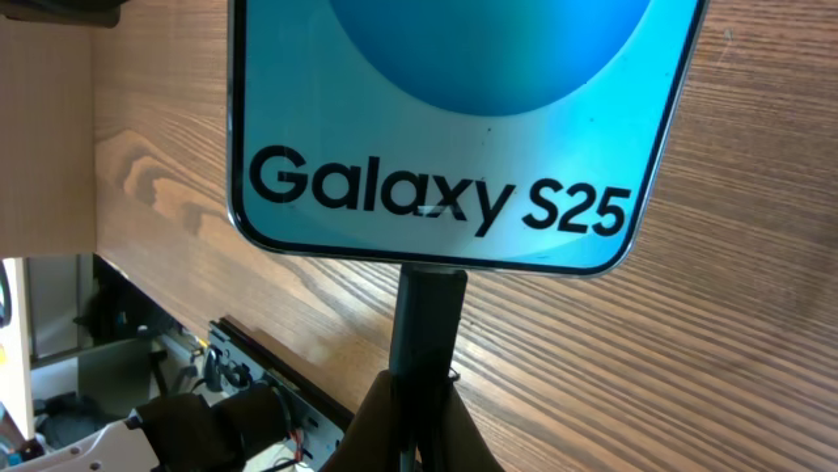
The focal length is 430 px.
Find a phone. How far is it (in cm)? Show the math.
Position in the image: (449, 123)
Endpoints: (228, 137), (665, 137)
Apparent size = 665 - 228 = 437 px
True size ≈ 6.8 cm
Depth = focal length * true size / apparent size = 430 * 6.8 / 437 = 6.7 cm
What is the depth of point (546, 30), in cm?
6.2
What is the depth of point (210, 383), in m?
0.514
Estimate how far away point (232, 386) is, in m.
0.470
